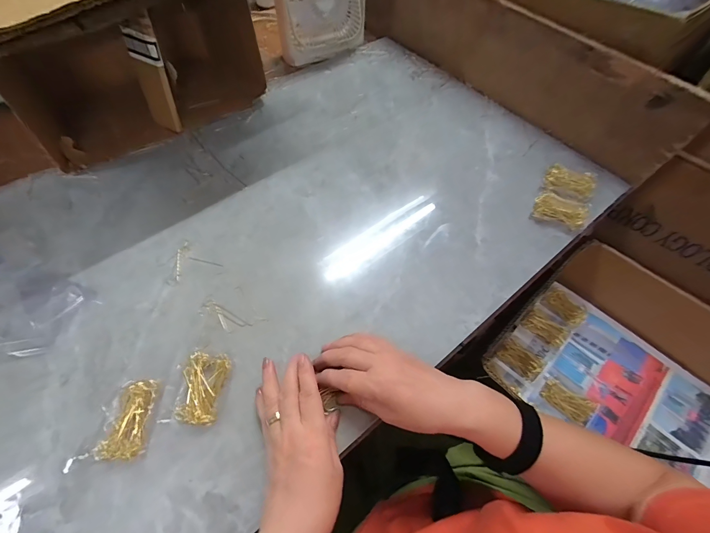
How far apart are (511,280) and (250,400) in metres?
0.359

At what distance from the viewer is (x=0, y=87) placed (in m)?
0.392

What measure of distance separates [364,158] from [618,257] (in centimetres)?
46.4

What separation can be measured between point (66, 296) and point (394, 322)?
0.410m

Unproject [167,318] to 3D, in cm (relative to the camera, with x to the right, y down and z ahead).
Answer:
(-22.7, 6.3, 38.8)

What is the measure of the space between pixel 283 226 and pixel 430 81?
46.9 cm

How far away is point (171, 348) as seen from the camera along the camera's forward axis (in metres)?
0.366

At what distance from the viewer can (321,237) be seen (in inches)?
17.68

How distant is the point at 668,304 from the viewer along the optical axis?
0.525 meters

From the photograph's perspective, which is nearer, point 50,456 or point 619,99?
point 50,456

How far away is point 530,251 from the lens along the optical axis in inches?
18.18

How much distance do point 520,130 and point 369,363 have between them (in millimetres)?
530

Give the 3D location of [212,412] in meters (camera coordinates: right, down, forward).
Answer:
(-0.148, 0.151, 0.332)

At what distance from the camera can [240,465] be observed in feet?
1.025

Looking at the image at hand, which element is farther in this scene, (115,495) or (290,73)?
(290,73)

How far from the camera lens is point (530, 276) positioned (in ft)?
1.437

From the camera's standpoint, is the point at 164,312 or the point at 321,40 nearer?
the point at 164,312

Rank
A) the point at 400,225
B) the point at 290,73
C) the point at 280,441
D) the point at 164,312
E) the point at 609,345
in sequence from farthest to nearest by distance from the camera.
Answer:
the point at 290,73
the point at 609,345
the point at 400,225
the point at 164,312
the point at 280,441

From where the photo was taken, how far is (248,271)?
0.423 meters

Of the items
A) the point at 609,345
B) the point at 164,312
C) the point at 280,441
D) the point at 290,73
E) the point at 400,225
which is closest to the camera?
the point at 280,441

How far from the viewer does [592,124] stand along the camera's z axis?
21.35 inches

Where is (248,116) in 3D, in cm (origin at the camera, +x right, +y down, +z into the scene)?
(-19.6, -27.6, 59.1)

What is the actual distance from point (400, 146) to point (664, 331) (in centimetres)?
56.6
